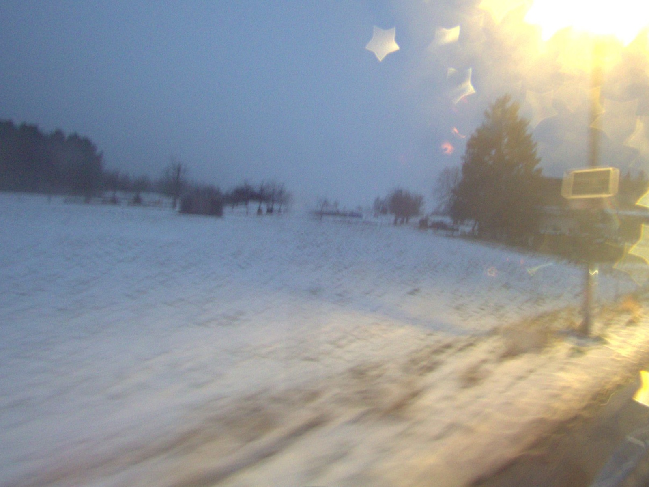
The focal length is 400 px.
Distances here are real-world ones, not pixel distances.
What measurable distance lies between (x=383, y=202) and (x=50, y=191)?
57749 millimetres

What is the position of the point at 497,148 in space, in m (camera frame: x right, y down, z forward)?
(22.14, -11.63, 51.74)

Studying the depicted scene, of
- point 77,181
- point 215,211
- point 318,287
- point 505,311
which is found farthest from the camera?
point 77,181

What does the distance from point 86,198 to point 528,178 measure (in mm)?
74797

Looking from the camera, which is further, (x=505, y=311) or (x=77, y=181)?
(x=77, y=181)

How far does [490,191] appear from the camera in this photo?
48404 mm

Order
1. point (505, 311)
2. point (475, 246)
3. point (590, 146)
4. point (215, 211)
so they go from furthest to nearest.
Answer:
point (215, 211), point (475, 246), point (505, 311), point (590, 146)

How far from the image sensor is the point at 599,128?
6648 millimetres

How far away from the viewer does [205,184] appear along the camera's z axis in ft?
195

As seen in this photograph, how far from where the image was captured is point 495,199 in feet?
162

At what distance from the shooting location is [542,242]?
35222 millimetres

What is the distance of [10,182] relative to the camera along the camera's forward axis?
56247mm

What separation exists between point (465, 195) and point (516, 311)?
47635 mm

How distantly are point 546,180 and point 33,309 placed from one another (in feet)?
188

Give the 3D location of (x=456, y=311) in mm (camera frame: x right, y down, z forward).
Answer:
(3260, 1601, 10003)

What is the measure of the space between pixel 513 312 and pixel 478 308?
2.73 feet

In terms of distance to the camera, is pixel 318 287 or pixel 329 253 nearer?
pixel 318 287

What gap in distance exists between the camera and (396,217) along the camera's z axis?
7693cm

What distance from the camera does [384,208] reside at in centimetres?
7474

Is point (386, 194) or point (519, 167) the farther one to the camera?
point (386, 194)

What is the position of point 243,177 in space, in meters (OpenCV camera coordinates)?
(-15.10, -11.75, 74.44)

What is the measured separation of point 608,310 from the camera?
9016mm

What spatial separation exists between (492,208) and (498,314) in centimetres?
4226
